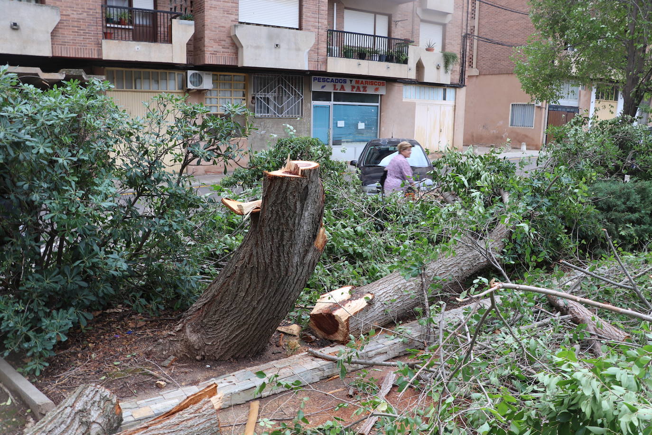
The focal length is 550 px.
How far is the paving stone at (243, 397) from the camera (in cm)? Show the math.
Edges: (227, 401), (256, 395)
Actual size: about 22.4 cm
Size in the image = sqrt((256 - 227)^2 + (401 - 395)^2) = 30 px
Distance from the camera = focal length * actual size / size in the image = 550 * 22.4 / 30 = 410.7 cm
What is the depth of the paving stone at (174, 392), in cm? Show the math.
Edges: (161, 391), (187, 396)
Actual size: about 19.7 cm
Size in the image = sqrt((187 - 161)^2 + (396 - 391)^2) = 26 px
Distance from the camera = focal length * actual size / size in the image = 550 * 19.7 / 26 = 416.7 cm
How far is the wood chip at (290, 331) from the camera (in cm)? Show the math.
Edges: (276, 328), (299, 333)
Actual size: about 23.1 cm
Size in the image = sqrt((299 - 276)^2 + (333 - 328)^2) = 24 px
Distance from the camera = focal length * actual size / size in the image = 550 * 23.1 / 24 = 529.4 cm
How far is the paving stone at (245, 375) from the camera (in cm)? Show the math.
Edges: (232, 372), (258, 378)
Actual size: about 20.9 cm
Size in the image = sqrt((258 - 232)^2 + (378 - 372)^2) = 27 px
Distance from the camera = focal length * actual size / size in the image = 550 * 20.9 / 27 = 425.7 cm
